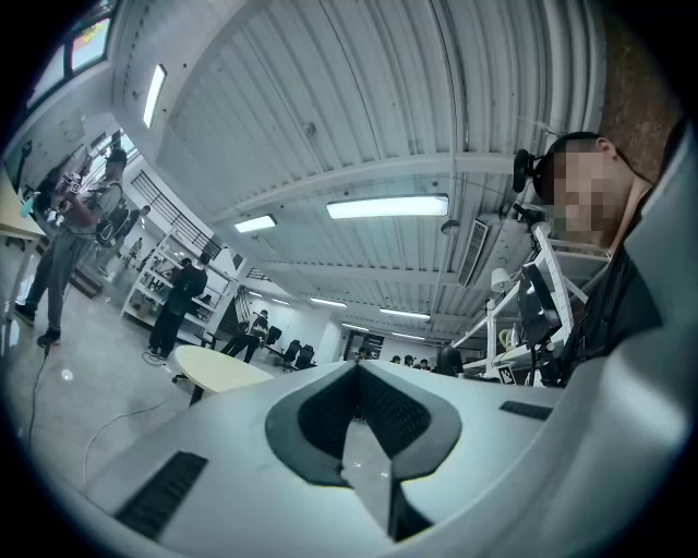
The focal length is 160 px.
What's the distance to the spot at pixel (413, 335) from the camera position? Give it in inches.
219.6 in
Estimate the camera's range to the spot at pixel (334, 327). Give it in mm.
6283 mm
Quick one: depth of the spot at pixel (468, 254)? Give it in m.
1.834 m
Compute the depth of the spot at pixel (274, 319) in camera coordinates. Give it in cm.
673.2 cm
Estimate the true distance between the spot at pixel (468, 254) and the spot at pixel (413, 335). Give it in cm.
451.8 cm
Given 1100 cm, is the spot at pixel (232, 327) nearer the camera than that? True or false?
True
